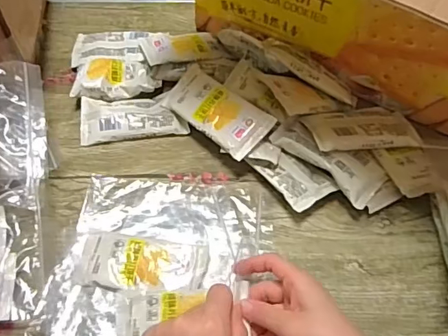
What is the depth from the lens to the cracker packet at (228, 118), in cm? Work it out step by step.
Edge pixels: (179, 80), (259, 142)
Actual span parallel to the image plane ≈ 12.2 cm
Apparent span = √((259 - 179)² + (142 - 80)²) = 101 px
Focal length ≈ 470 px
Distance = focal length × actual span / apparent span = 470 × 12.2 / 101 = 56.8 cm
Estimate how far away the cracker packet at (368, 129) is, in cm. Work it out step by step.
Edge pixels: (299, 119), (422, 144)
Actual span parallel to the image plane ≈ 14.8 cm
Apparent span = √((422 - 299)² + (144 - 119)²) = 126 px
Distance = focal length × actual span / apparent span = 470 × 14.8 / 126 = 55.2 cm
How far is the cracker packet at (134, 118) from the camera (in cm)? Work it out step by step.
Edge pixels: (79, 122), (187, 123)
Actual span parallel to the image plane ≈ 13.7 cm
Apparent span = √((187 - 79)² + (123 - 122)²) = 108 px
Distance = focal length × actual span / apparent span = 470 × 13.7 / 108 = 59.6 cm
